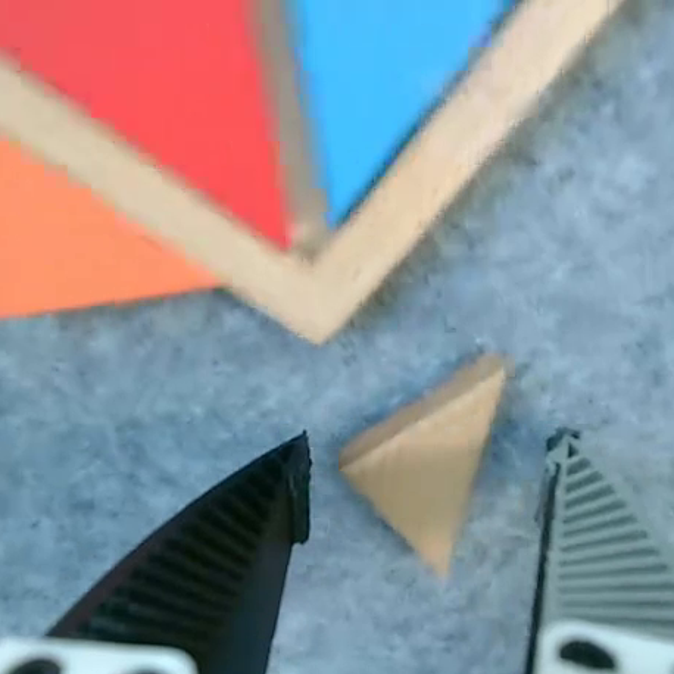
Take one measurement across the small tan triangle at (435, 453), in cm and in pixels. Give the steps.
Physical size ~ 2.2 cm
Opposite edges: (362, 431), (479, 467)
Size in pixels = sqrt((479 - 362)**2 + (467 - 431)**2) = 122 px
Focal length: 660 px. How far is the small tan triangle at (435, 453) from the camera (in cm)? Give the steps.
Depth = focal length * physical size / size in pixels = 660 * 2.2 / 122 = 11.9 cm
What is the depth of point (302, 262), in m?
0.10
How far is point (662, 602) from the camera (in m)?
0.08
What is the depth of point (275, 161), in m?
0.09
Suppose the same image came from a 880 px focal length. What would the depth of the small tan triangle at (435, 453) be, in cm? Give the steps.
Depth = focal length * physical size / size in pixels = 880 * 2.2 / 122 = 15.9 cm
